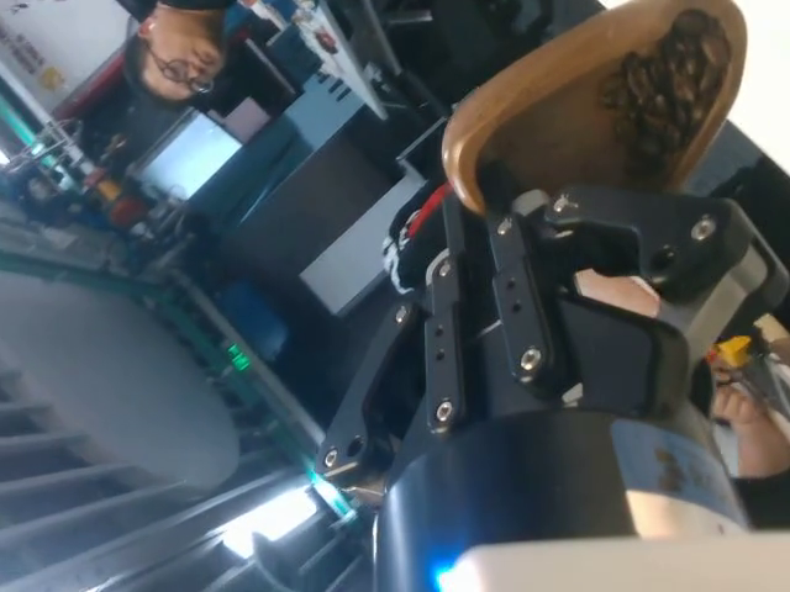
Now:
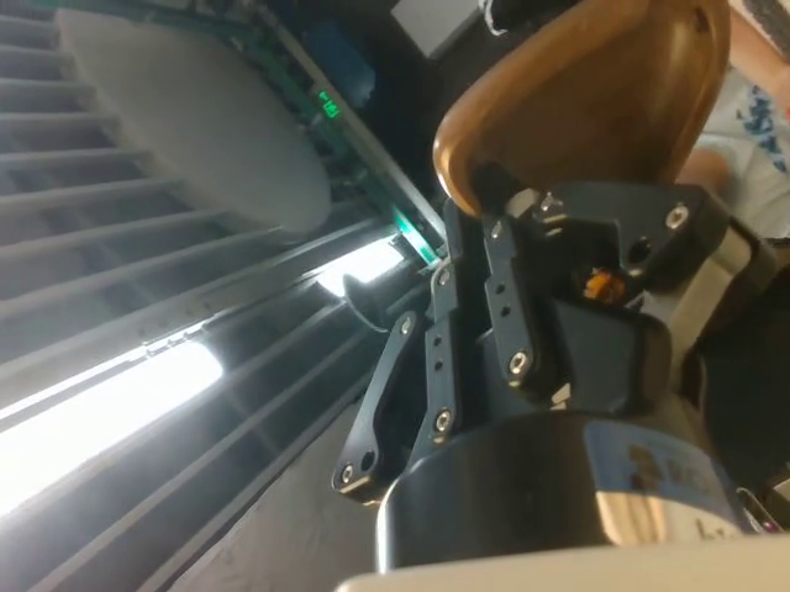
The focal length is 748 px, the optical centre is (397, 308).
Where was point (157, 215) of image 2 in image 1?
[50, 472]
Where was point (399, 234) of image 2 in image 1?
[310, 486]
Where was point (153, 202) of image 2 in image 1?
[47, 459]
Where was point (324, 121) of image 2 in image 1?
[233, 373]
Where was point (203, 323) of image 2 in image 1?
[93, 590]
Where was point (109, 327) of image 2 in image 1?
out of view
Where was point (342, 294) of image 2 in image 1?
[250, 553]
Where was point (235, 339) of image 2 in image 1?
out of view
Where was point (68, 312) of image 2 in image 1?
out of view
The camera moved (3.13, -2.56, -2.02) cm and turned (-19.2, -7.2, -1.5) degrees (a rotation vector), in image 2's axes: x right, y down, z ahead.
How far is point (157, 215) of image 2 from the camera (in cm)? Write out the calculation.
Match in image 1: (50, 472)
Lens distortion: small
With the camera's turn undone = (50, 472) rotated by (19.2, 7.2, 1.5) degrees = (162, 209)
Shift in y = 209 - 215 = -6 px, too small to triangulate
Estimated depth: about 291.0 cm
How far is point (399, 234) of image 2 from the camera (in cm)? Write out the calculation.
Match in image 1: (310, 486)
Lens distortion: small
With the camera's turn undone = (310, 486) rotated by (19.2, 7.2, 1.5) degrees = (405, 230)
Shift in x = 405 - 399 = 6 px, too small to triangulate
Estimated depth: about 406.5 cm
